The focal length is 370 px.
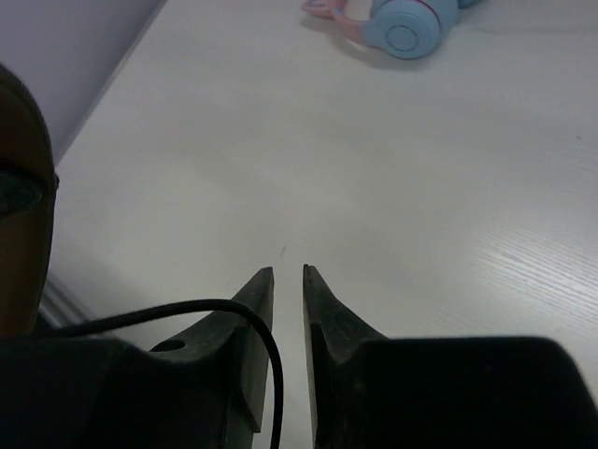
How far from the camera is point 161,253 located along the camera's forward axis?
0.445 metres

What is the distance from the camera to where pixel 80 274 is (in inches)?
19.02

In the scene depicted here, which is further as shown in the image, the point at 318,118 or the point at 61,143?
the point at 61,143

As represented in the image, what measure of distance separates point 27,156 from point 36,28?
55.6cm

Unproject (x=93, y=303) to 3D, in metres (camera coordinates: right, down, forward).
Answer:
(-0.260, 0.096, 0.460)

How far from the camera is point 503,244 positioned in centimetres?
31.3

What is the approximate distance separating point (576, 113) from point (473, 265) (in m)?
0.165

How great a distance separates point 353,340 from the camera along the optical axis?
76 mm

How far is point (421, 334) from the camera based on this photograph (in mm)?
315

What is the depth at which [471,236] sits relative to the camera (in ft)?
1.066

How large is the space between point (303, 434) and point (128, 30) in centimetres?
68.7

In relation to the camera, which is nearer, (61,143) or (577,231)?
(577,231)

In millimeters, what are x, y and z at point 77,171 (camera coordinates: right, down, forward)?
(-337, -84, 551)

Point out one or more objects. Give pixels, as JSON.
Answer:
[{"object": "thin black cable", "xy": [187, 304]}]

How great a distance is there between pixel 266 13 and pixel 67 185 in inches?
15.11

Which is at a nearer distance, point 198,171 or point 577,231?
point 577,231

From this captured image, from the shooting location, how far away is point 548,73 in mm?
344

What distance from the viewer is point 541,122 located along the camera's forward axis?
0.333 meters
